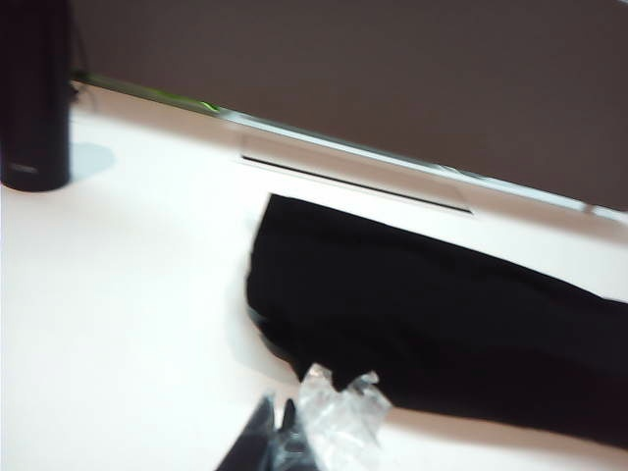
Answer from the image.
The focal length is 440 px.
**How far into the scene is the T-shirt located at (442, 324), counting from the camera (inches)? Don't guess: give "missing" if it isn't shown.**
Approximately 16.7 in

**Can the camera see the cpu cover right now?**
No

